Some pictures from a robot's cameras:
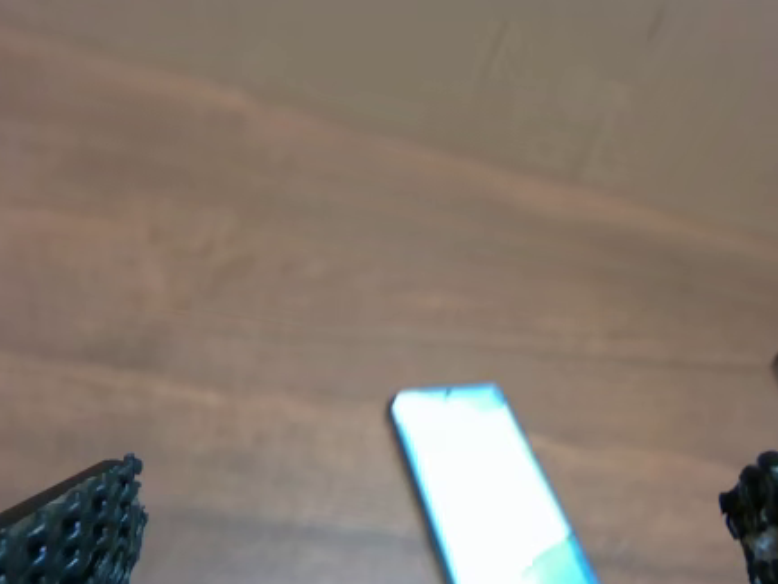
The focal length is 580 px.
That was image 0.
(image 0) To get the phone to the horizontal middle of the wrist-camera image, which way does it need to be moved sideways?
left
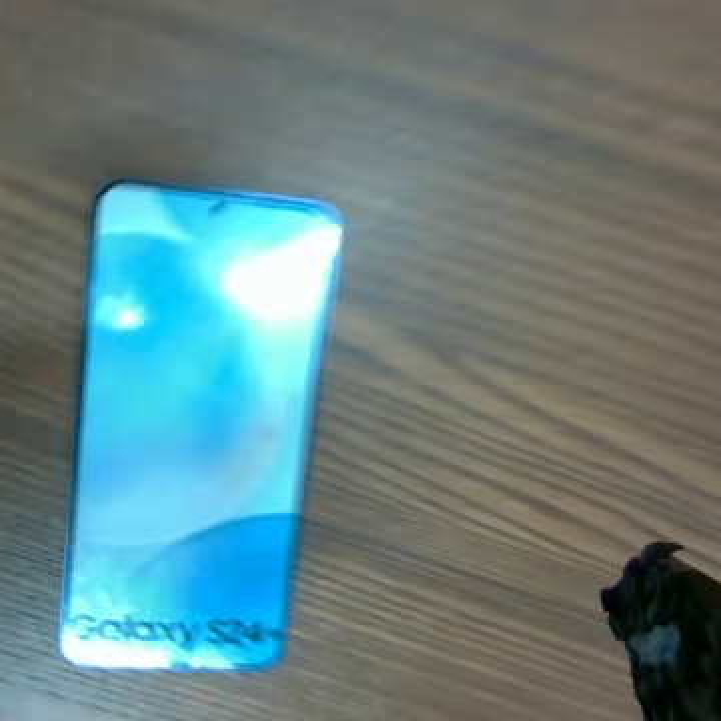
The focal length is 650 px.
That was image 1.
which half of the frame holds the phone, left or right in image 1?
left
